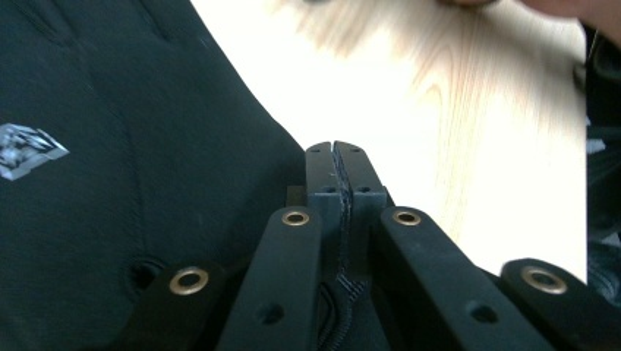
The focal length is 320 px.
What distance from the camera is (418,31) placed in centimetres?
20.7

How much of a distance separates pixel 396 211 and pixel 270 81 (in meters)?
0.103

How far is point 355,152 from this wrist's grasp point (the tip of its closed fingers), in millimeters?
12

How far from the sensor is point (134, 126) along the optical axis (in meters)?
0.112

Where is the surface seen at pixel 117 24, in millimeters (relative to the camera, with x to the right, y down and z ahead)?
(-77, -61, 126)

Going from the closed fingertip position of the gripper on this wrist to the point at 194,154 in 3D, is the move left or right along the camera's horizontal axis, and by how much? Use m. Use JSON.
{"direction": "left", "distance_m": 0.048}

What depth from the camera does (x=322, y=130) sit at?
0.509 feet

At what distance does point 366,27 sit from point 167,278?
18.5cm

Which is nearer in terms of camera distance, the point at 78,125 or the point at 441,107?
the point at 78,125

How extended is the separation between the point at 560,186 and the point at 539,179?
0.053 ft

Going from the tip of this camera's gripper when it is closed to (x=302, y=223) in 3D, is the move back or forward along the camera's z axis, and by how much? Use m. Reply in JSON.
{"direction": "back", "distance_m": 0.033}

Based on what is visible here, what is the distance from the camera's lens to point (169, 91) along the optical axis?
12.3 cm

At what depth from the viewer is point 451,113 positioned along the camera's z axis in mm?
188

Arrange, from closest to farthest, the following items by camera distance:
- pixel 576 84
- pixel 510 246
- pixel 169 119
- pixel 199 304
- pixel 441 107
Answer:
pixel 199 304 < pixel 169 119 < pixel 510 246 < pixel 441 107 < pixel 576 84

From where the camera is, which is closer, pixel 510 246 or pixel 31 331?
pixel 31 331

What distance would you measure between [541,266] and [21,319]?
0.414 ft

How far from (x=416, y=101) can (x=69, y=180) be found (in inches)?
6.53

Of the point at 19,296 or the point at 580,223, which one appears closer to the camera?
the point at 19,296

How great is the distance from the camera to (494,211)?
0.169 metres

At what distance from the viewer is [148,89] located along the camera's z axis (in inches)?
4.70

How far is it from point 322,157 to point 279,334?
0.069 metres

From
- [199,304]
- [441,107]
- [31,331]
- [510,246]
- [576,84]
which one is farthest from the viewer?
[576,84]

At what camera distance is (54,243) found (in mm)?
92

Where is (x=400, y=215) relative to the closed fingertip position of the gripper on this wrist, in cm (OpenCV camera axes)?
(1.8, 1.5, -2.9)

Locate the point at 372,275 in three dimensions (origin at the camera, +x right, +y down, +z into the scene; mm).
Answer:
(17, 27, 86)

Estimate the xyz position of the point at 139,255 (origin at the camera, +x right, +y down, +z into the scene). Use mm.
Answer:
(-53, 25, 98)

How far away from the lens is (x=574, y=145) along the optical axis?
0.214 meters
